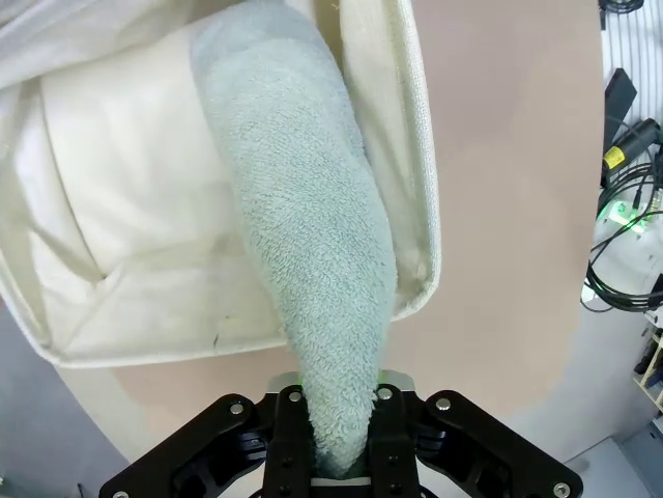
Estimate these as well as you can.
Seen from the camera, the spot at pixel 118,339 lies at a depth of 210 mm.
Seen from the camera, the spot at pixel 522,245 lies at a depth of 366 mm.
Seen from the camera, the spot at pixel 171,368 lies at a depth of 348 mm.
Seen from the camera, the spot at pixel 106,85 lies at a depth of 216 mm.
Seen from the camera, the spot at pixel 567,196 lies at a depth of 350 mm.
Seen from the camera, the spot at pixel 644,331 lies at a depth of 2120 mm.
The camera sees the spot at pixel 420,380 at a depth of 426 mm.
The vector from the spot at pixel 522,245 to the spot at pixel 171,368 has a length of 389 mm.
